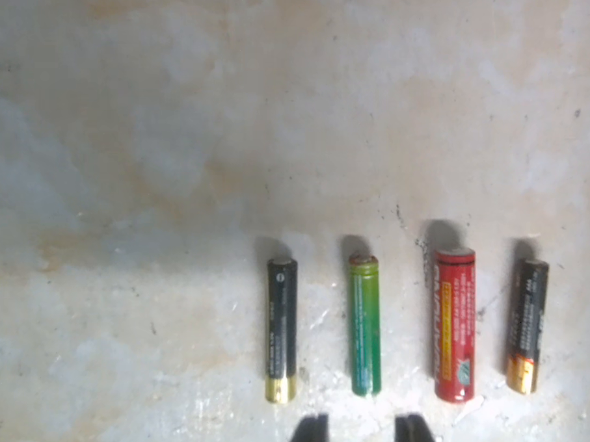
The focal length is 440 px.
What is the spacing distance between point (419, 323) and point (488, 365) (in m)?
0.030

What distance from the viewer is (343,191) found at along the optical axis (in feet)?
0.474

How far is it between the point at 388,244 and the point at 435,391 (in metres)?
0.051

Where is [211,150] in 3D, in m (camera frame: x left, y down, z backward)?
(0.025, -0.021, -0.145)

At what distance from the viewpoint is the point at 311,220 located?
0.147 meters

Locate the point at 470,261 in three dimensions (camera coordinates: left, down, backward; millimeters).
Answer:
(-57, 12, -133)

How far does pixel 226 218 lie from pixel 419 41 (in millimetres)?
83

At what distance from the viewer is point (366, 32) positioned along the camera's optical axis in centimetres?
13.6

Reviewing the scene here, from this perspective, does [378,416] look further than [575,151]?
Yes

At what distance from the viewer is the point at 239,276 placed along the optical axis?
151 mm

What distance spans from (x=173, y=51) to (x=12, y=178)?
6.1 cm

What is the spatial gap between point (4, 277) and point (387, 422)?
0.433ft

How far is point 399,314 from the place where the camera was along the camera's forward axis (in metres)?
0.150

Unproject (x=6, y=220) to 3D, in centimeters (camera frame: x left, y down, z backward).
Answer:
(8.6, -0.1, -15.3)

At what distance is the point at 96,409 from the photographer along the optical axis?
0.530 feet

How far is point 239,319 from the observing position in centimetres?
15.4

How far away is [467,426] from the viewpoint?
0.155 metres

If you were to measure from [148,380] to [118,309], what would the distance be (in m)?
0.024

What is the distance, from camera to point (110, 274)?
0.154 metres
